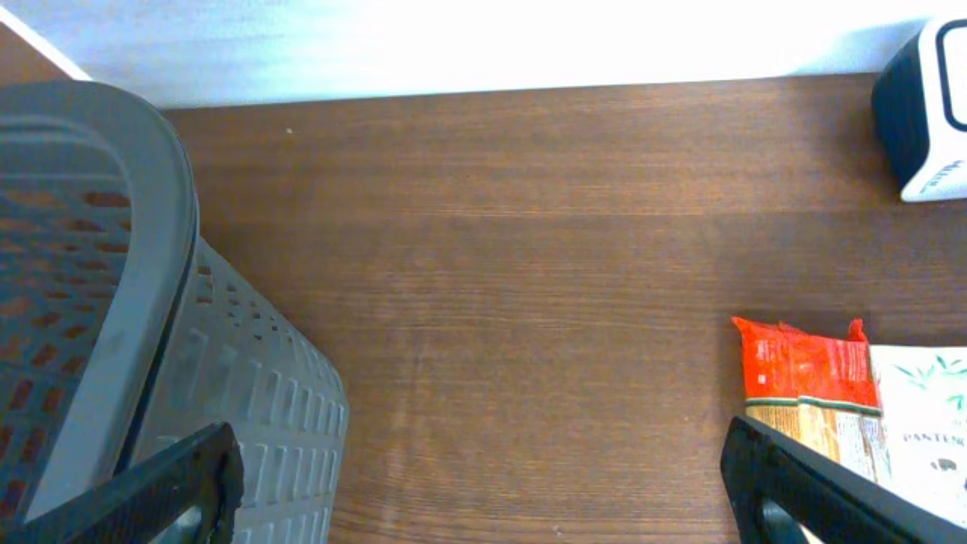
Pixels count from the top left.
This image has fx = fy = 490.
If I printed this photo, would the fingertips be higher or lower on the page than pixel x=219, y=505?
Higher
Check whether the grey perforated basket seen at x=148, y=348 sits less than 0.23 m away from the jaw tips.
Yes
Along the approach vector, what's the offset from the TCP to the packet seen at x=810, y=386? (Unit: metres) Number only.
0.202
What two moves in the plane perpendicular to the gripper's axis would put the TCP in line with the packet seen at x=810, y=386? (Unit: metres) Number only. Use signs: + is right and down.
0.229, 0.149
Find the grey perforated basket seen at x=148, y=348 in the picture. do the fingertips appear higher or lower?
Lower
